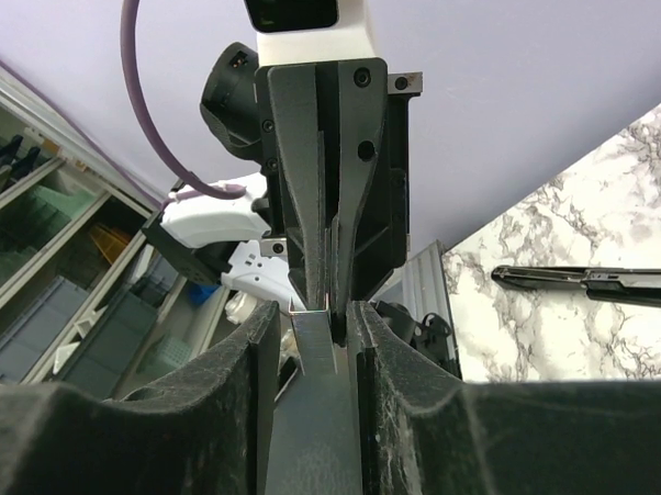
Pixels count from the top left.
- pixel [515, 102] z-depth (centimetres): 65.9
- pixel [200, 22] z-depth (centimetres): 62.7
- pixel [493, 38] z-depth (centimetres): 61.0
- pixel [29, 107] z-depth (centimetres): 71.5
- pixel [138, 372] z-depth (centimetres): 215.3
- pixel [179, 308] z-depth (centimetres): 262.5
